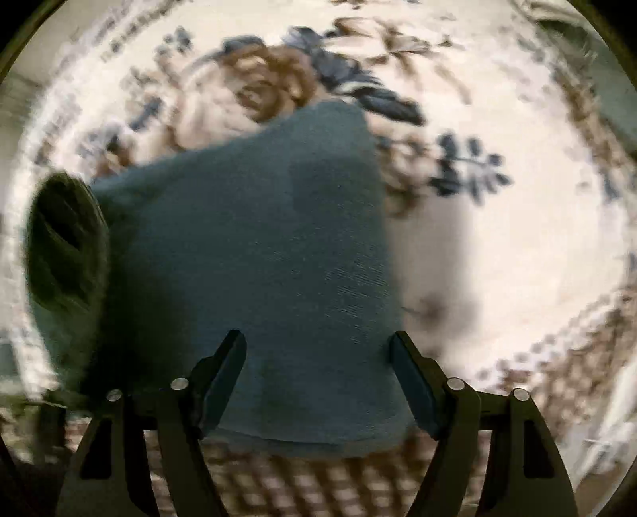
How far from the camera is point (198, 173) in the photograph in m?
0.129

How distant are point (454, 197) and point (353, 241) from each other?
0.212 ft

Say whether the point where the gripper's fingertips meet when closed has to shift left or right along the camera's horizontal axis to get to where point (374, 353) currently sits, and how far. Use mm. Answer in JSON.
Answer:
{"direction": "right", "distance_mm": 29}

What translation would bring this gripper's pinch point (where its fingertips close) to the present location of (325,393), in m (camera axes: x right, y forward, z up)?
(0.004, -0.009, -0.031)

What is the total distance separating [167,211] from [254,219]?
2.40 inches

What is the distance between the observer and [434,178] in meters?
0.119

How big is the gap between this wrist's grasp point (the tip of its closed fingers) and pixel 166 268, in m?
0.099

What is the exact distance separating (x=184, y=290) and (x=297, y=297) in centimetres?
6.7

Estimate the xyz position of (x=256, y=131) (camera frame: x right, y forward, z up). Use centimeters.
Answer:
(-3.5, 12.7, 8.2)

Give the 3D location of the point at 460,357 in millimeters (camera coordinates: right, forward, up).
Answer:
(84, 120, -52)

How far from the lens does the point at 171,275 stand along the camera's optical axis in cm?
12.9

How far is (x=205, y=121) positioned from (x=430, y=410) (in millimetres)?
197

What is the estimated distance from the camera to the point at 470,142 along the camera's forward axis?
0.114 m

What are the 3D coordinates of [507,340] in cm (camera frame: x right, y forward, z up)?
(11.9, 11.5, -4.4)

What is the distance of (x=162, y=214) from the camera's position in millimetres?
131

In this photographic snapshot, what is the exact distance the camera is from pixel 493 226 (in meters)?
0.115

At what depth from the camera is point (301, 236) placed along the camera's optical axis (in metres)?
0.122

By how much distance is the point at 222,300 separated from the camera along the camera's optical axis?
4.94 inches

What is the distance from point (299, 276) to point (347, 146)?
0.244 ft

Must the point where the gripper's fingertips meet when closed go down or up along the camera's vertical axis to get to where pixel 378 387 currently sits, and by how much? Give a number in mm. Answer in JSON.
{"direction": "down", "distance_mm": 27}

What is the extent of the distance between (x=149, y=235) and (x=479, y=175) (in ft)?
0.685

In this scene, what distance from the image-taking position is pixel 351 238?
0.120 meters
